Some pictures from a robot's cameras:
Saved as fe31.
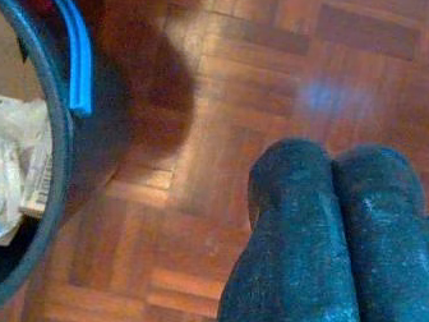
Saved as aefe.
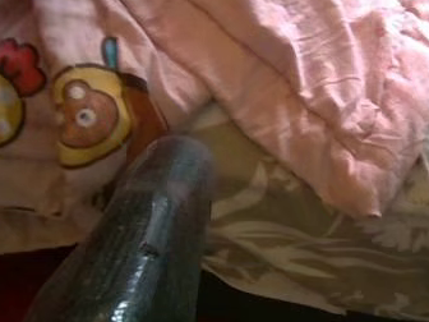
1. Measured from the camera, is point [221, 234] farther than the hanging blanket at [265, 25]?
Yes.
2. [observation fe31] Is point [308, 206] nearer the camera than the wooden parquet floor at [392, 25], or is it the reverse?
Point [308, 206].
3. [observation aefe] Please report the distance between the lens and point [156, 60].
43.8 centimeters.
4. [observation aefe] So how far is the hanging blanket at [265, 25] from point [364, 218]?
18.7 centimeters.
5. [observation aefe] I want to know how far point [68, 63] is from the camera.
42.4 centimeters.
